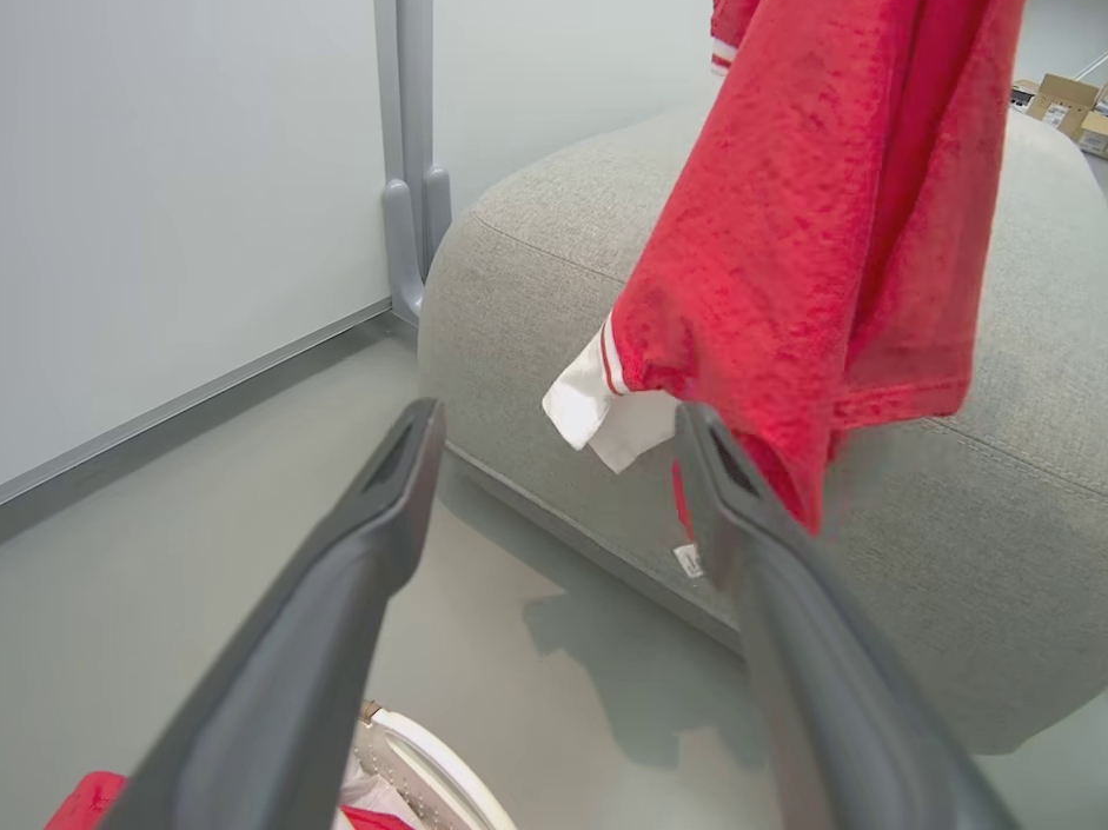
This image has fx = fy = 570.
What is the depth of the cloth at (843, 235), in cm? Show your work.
Physical span ≈ 12.7 cm
Edges: (684, 169), (978, 292)
Span in the image = √((978 - 684)² + (292 - 169)²) = 319 px
Distance from the camera = focal length × physical span / span in the image = 570 × 12.7 / 319 = 22.7 cm
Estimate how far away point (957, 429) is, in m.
0.321
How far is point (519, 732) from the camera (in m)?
0.471
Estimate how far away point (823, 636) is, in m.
0.065
